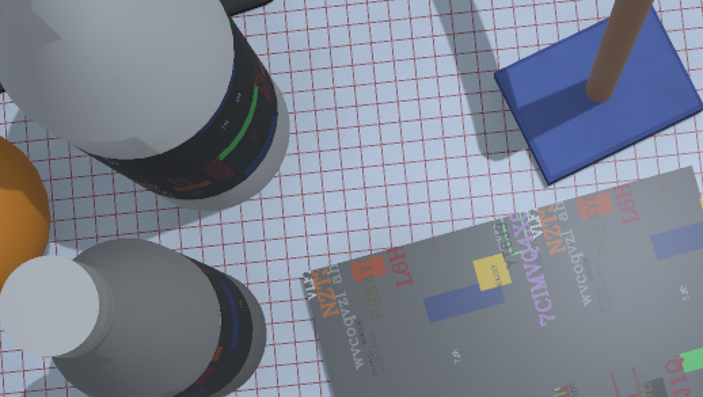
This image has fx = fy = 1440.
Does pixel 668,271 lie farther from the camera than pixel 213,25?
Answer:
Yes.
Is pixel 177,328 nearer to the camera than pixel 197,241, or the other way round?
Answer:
Pixel 177,328.
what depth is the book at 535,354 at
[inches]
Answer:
24.8 inches.
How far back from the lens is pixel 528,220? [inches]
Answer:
25.1 inches.
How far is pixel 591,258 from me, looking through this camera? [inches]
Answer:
24.9 inches.
